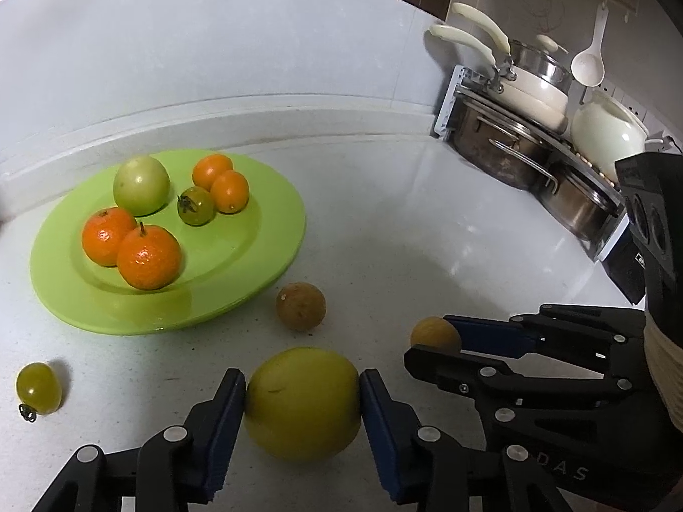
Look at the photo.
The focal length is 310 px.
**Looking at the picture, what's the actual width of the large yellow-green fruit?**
4.3 cm

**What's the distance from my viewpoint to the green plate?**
19.1 cm

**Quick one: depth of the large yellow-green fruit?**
10.2 cm

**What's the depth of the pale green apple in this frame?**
20.6 cm

